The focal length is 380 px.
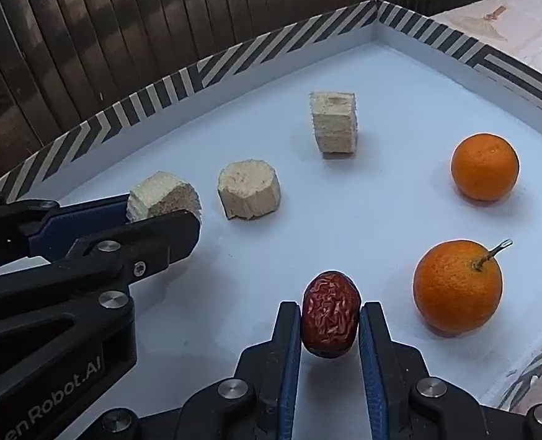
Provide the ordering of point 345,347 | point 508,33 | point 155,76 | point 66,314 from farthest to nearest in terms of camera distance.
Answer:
point 155,76 > point 508,33 > point 345,347 > point 66,314

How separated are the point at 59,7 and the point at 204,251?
251 millimetres

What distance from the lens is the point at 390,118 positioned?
0.672 ft

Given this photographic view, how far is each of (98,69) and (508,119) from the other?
0.326m

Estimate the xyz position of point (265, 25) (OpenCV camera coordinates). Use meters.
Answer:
(-0.011, -0.209, 0.376)

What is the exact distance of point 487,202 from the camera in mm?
158

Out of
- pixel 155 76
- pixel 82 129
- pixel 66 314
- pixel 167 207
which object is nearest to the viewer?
pixel 66 314

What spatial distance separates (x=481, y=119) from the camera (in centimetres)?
19.5

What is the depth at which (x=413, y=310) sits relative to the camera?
13.5 centimetres

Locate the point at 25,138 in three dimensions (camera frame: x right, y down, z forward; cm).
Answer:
(-22.2, -7.1, 28.6)

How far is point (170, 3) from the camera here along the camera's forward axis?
30.2cm

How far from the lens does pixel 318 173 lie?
0.611 feet

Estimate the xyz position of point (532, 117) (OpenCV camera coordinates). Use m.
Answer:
(0.152, -0.061, 0.180)

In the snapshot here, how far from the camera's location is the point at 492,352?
0.117 m

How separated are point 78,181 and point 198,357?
0.138 meters

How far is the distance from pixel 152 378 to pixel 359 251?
99mm

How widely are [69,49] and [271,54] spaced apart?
18.4cm

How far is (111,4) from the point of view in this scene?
27.0cm

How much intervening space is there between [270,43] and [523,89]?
15.8cm

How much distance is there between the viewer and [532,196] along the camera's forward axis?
156 mm

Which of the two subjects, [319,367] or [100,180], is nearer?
[319,367]

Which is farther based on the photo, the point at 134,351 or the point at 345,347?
the point at 345,347

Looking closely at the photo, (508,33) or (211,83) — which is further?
(508,33)
